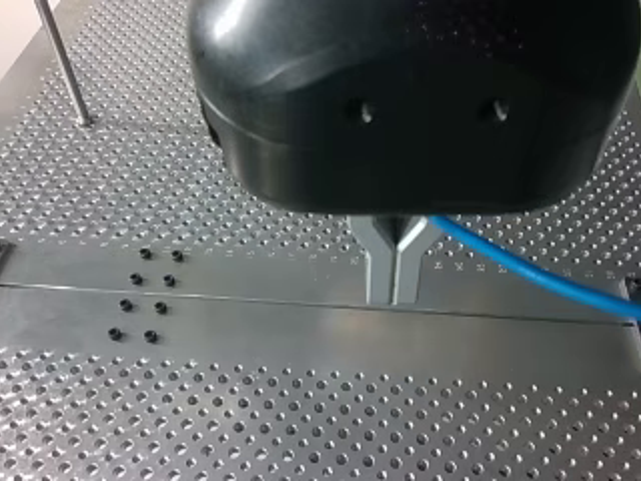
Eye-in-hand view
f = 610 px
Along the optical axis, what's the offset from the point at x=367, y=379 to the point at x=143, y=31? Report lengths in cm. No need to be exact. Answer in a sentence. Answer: From the camera, the point at x=143, y=31 is more distant than the point at x=367, y=379 by 37 cm.
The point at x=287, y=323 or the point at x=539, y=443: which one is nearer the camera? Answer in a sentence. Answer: Between the point at x=539, y=443 and the point at x=287, y=323, the nearer to the camera turns out to be the point at x=539, y=443.
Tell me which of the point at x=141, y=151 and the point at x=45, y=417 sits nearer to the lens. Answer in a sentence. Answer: Of the point at x=141, y=151 and the point at x=45, y=417, nearest the camera position is the point at x=45, y=417.
